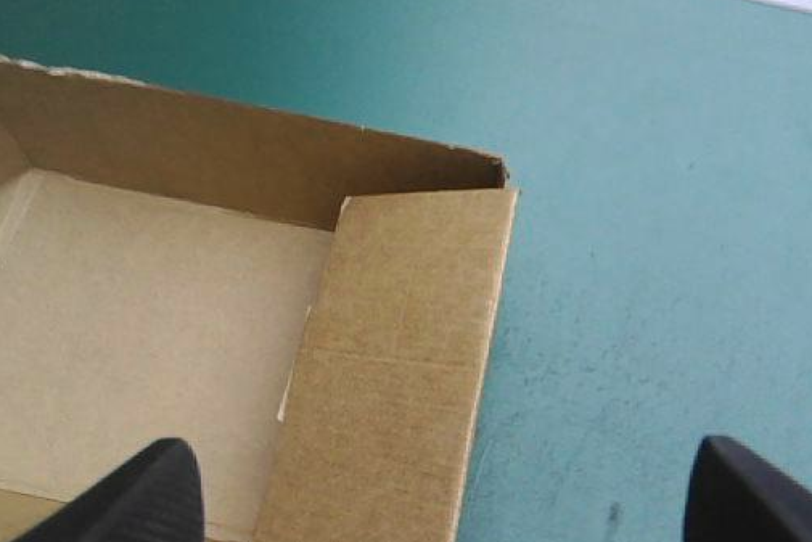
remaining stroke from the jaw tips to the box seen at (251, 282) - 0.317 metres
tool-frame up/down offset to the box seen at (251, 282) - 0.085 metres down
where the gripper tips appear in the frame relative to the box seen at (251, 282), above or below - below
